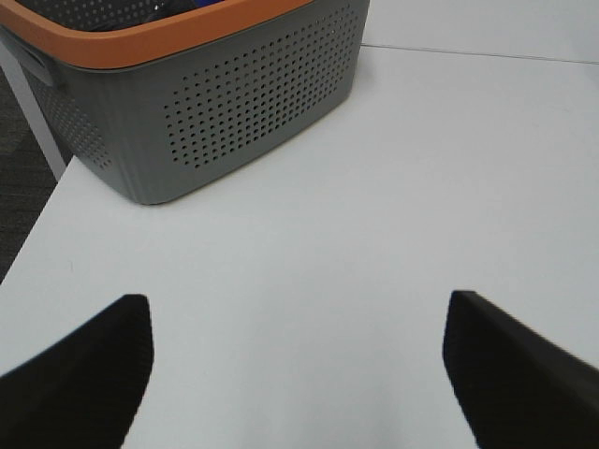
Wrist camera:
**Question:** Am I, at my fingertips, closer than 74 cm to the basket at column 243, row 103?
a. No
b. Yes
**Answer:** b.

